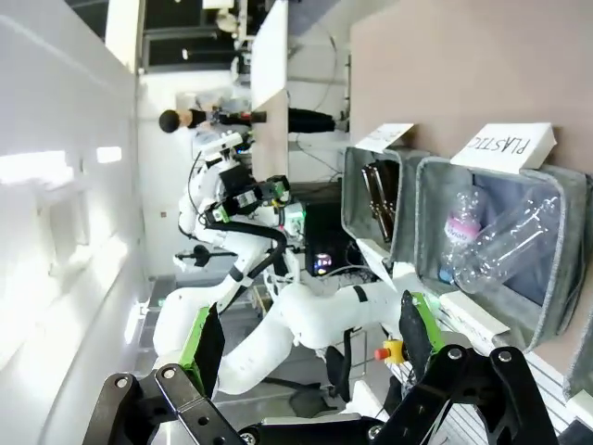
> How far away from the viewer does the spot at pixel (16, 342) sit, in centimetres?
Depth: 157.1 cm.
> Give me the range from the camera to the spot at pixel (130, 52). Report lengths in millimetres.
It's roughly 4143 mm from the lens.
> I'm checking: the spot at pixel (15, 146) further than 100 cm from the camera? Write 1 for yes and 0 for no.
1
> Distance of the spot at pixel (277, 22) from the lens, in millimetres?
The depth is 1670 mm.
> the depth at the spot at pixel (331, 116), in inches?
112.8 in or so.
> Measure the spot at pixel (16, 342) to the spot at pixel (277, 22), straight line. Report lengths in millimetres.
Close to 2583 mm.
